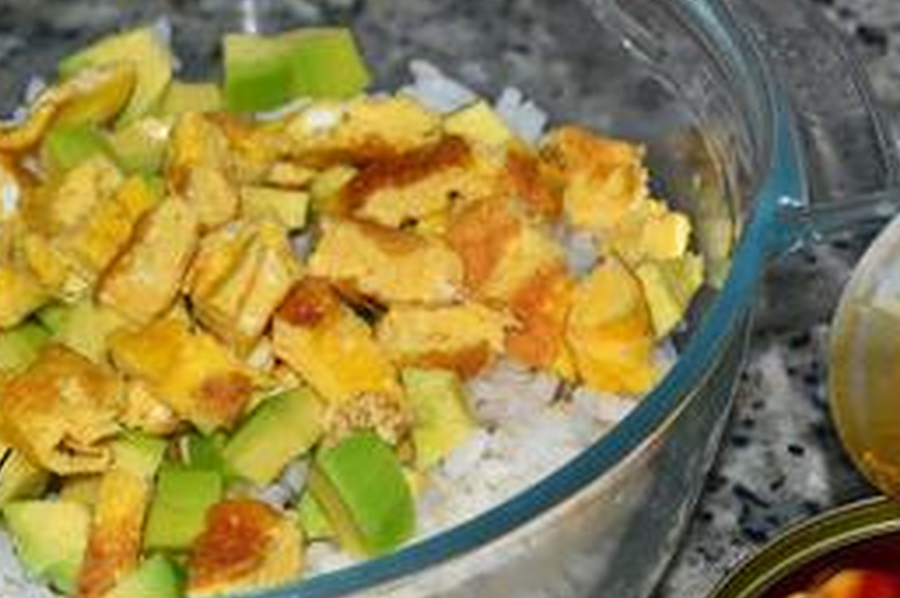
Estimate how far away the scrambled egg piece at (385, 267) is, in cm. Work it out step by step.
Endpoints: (310, 253), (462, 281)
Physical size ~ 2.1 cm
Size in pixels = sqrt((462 - 310)**2 + (281 - 253)**2) = 155 px
Focal length ~ 3560 px
Depth = focal length * physical size / size in pixels = 3560 * 2.1 / 155 = 48.2 cm
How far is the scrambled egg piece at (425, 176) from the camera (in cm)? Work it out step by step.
Endpoints: (335, 209), (490, 154)
Physical size ~ 2.3 cm
Size in pixels = sqrt((490 - 335)**2 + (209 - 154)**2) = 164 px
Depth = focal length * physical size / size in pixels = 3560 * 2.3 / 164 = 49.9 cm
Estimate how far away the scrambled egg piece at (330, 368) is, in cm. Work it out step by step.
Endpoints: (287, 295), (397, 436)
Physical size ~ 2.3 cm
Size in pixels = sqrt((397 - 287)**2 + (436 - 295)**2) = 179 px
Depth = focal length * physical size / size in pixels = 3560 * 2.3 / 179 = 45.7 cm
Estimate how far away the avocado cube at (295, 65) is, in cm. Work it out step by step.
Endpoints: (222, 77), (366, 65)
Physical size ~ 2.2 cm
Size in pixels = sqrt((366 - 222)**2 + (77 - 65)**2) = 144 px
Depth = focal length * physical size / size in pixels = 3560 * 2.2 / 144 = 54.4 cm
